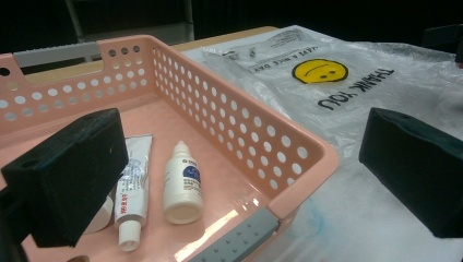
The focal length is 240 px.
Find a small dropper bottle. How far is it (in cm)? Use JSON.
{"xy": [182, 182], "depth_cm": 18.7}
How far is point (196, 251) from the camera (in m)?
0.174
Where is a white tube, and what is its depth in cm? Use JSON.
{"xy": [131, 191], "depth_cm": 19.4}
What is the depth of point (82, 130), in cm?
6.5
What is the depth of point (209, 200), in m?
0.210
